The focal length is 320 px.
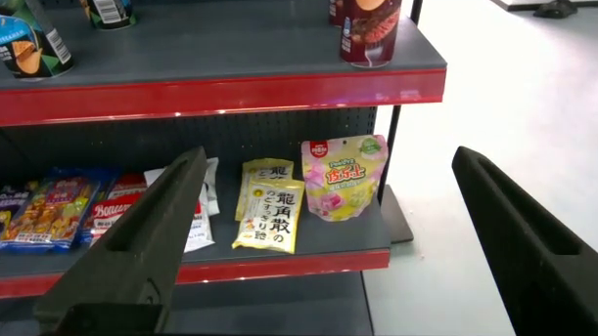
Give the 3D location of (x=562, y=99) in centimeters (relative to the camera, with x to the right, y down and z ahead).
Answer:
(178.8, -46.9, 219.1)

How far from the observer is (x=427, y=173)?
174.4 cm

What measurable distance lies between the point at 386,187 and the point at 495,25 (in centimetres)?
234.9

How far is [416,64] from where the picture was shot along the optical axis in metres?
0.392

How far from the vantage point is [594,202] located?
1.597m

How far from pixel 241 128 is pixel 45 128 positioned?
0.468m

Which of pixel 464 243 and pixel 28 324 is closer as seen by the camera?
pixel 28 324

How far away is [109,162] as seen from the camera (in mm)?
870

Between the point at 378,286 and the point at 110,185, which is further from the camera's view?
the point at 378,286

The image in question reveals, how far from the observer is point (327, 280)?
110.6 centimetres

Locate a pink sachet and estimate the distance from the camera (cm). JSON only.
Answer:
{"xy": [344, 179], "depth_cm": 68.7}

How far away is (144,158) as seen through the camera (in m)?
0.871

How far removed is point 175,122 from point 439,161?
1471 millimetres

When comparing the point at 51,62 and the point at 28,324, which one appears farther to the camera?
the point at 28,324

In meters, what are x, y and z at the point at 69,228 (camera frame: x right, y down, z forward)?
(-0.507, 0.133, 0.723)

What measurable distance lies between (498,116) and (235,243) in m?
2.041

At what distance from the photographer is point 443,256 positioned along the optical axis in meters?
1.392

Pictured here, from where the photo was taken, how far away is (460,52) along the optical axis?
262.4cm
